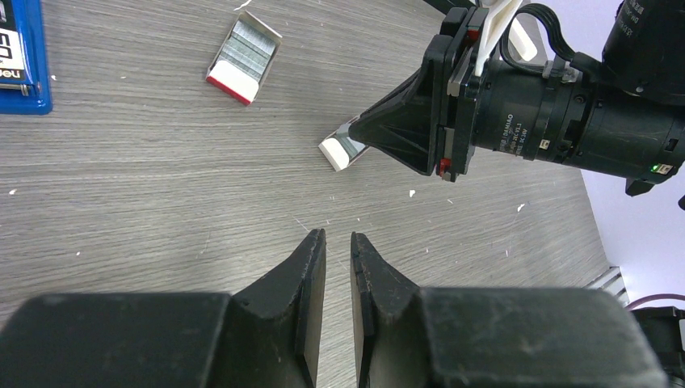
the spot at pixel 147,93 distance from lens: 23.8 cm
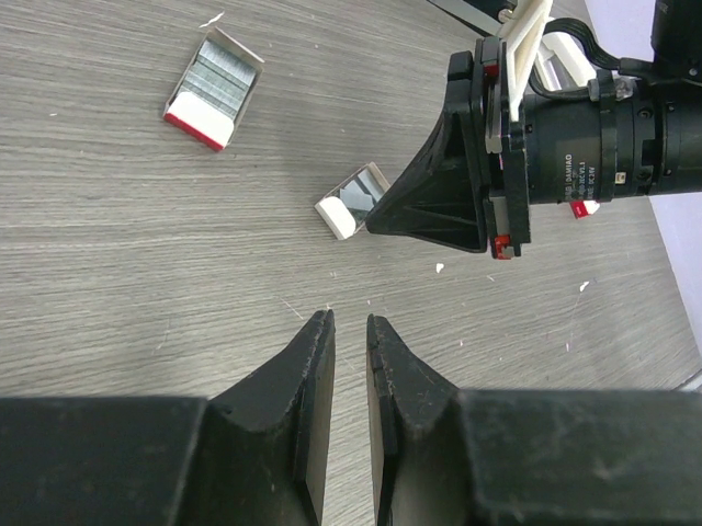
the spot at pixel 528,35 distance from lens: 19.0 cm
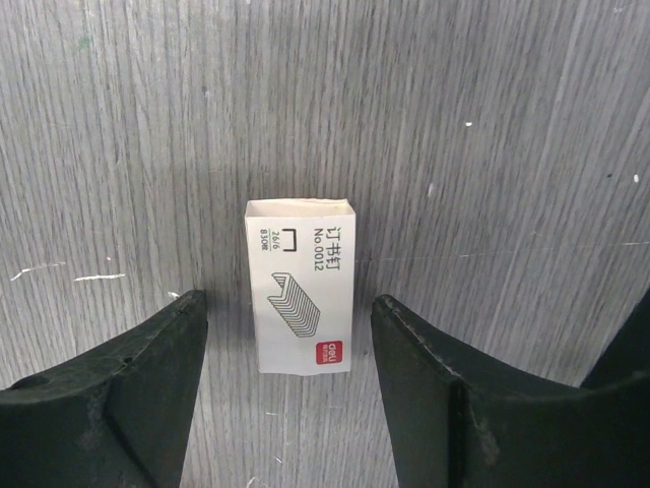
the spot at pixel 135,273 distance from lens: 14.2 cm
